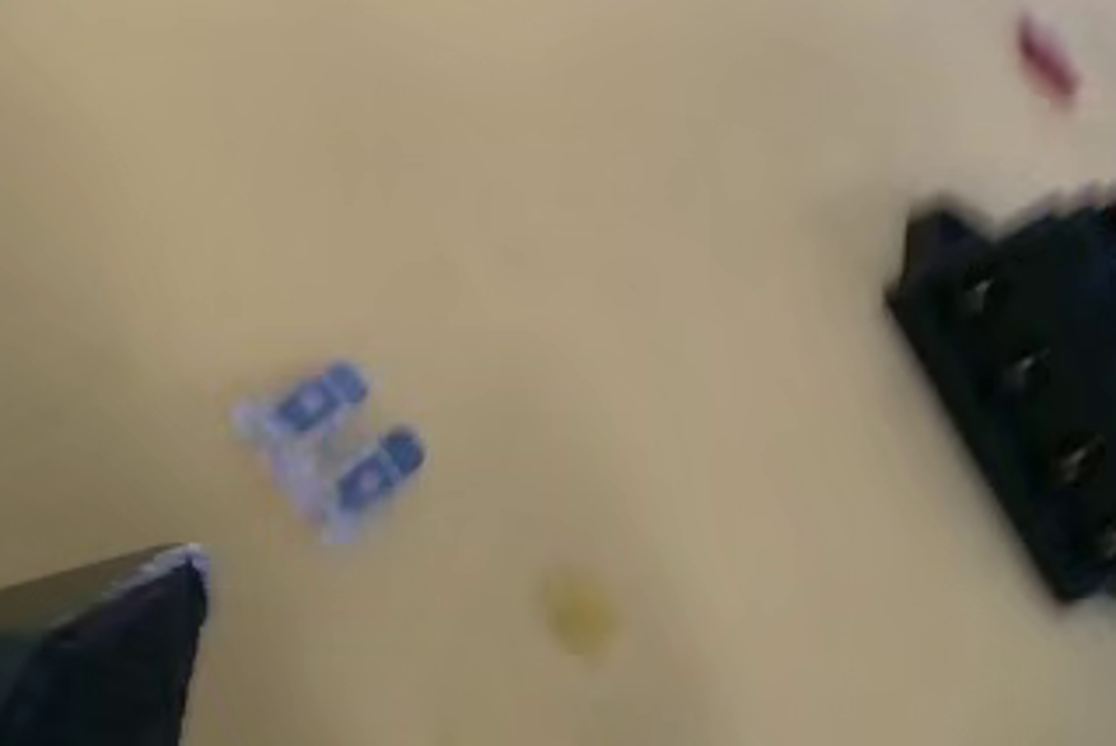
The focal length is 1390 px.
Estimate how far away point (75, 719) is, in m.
0.075
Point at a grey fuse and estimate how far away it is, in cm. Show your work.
Location: (337, 443)
Endpoints: (284, 390), (384, 503)
Apparent size = √((384 − 284)² + (503 − 390)²) = 151 px
Actual size ≈ 1.5 cm
Distance from the camera = focal length × actual size / apparent size = 1390 × 1.5 / 151 = 13.8 cm
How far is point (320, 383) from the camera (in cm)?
14.5
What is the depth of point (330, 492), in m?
0.140
